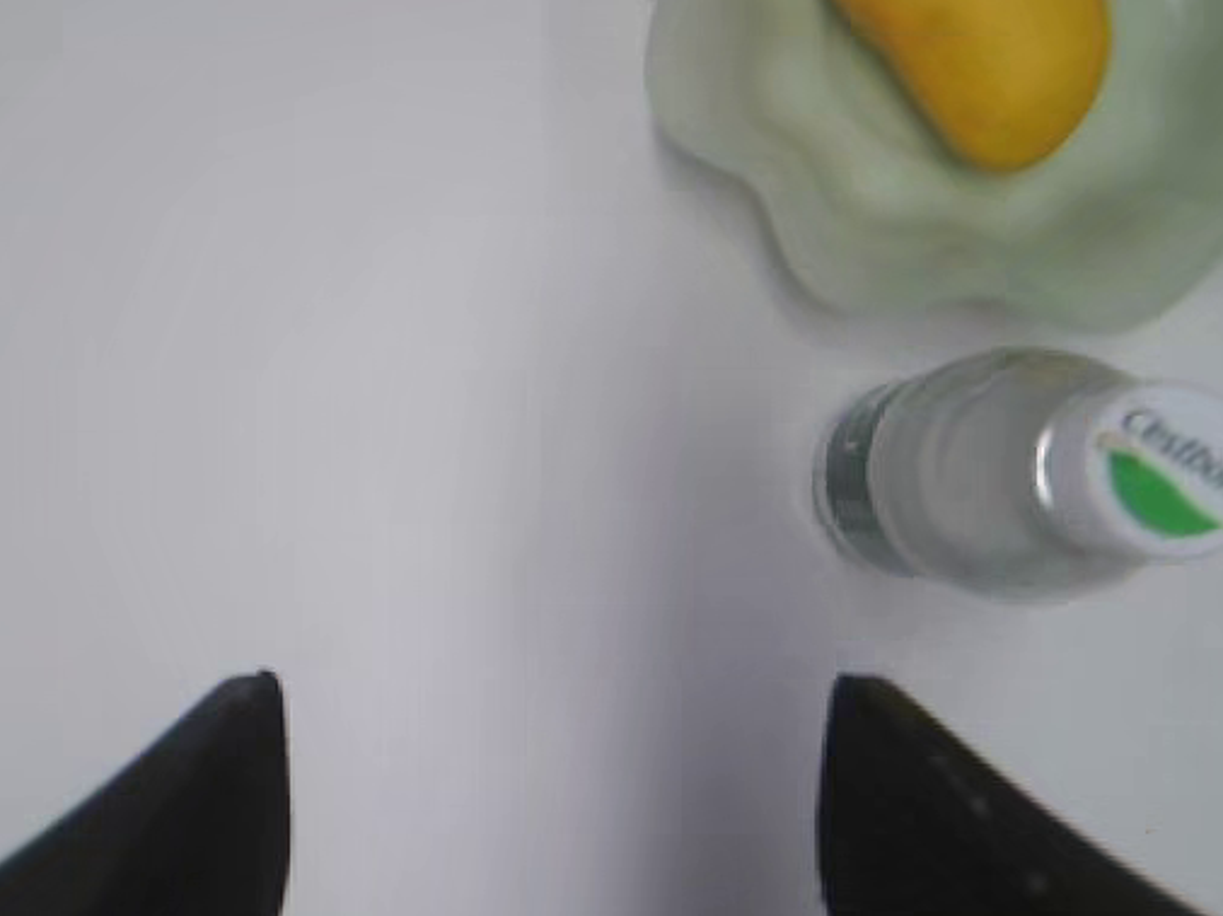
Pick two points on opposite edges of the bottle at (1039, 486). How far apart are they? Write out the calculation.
Actual size ≈ 5.3 cm
Opposite edges: (1039, 349), (1039, 595)
Apparent size = 595 - 349 = 246 px
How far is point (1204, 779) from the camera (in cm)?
35.6
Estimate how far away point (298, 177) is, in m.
0.381
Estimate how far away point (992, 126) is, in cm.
33.1
